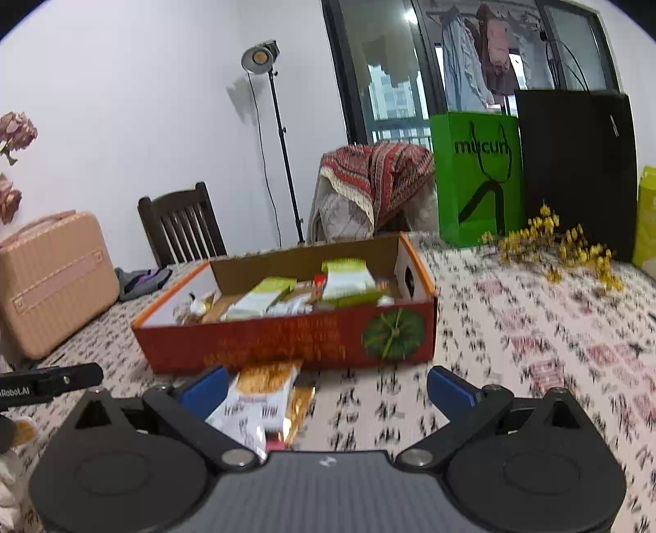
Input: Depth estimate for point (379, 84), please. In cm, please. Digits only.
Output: 171.6
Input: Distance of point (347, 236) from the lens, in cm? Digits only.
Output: 111.6
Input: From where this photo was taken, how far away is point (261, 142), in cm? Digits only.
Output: 171.1
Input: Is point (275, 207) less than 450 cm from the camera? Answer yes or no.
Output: yes
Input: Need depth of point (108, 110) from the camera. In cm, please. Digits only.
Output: 65.5
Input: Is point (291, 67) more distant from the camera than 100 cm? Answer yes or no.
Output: yes
